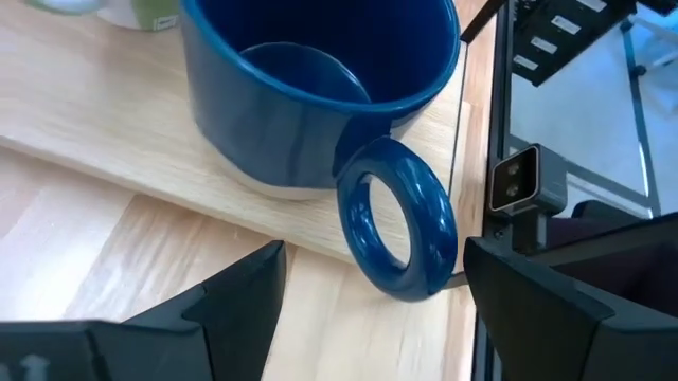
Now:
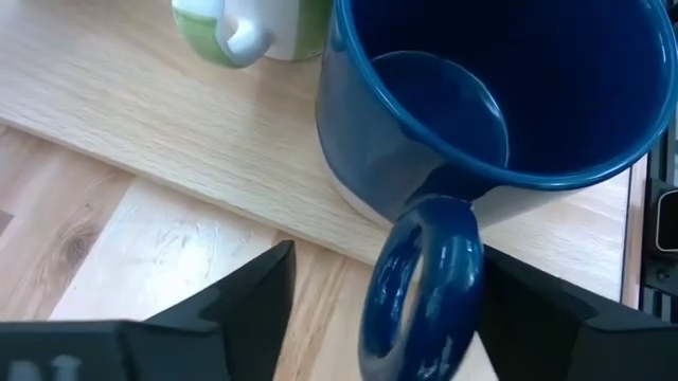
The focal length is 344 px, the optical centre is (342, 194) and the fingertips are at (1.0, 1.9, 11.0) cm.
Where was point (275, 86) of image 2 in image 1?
[125, 53]
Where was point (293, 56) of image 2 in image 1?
[139, 24]
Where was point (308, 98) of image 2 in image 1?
[165, 68]
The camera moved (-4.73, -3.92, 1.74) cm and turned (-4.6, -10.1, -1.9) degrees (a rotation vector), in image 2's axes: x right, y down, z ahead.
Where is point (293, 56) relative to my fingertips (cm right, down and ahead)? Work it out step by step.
In image 1: (139, 24)
Lens distortion: small
Without the rotation = (139, 24) rotated by (4.6, 10.1, 1.9) degrees = (213, -2)
Disparity in x = 213 - 293 = -80 px
Pixels from centre = 213 - 342 = -129 px
Depth = (focal length × move right - pixels from centre × move ahead) / disparity = (344 × (-4.73) - (-129) × 1.74) / (-80) = (-1627.12 - (-224.46)) / (-80) = -1402.66 / (-80) = 17.5 cm
Right of the camera = (x - centre x) × depth / focal length = (293 - 342) × 17.5 / 344 = -2.5 cm
Down from the camera = (y - centre y) × depth / focal length = (56 - 194) × 17.5 / 344 = -7.0 cm
Offset = (right, down, depth) - fingertips = (-2.5, -7.0, 17.5) - (1.0, 1.9, 11.0) = (-3.5, -8.9, 6.5) cm
Is that point where the fingertips would close? no
